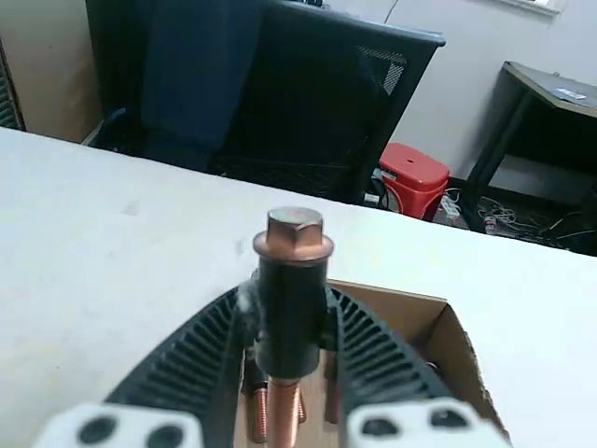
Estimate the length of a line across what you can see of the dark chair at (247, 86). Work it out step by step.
Actual size ≈ 49.9 cm
Edges: (93, 53), (399, 120)
Size in pixels = √((399 − 93)² + (120 − 53)²) = 313 px
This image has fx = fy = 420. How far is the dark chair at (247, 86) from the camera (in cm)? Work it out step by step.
Distance = focal length × actual size / size in pixels = 420 × 49.9 / 313 = 67.0 cm
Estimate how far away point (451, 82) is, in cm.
222.0
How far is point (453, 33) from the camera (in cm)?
209.6
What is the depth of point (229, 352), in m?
0.101
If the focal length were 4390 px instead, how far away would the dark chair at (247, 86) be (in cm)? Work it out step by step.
Distance = focal length × actual size / size in pixels = 4390 × 49.9 / 313 = 699.9 cm
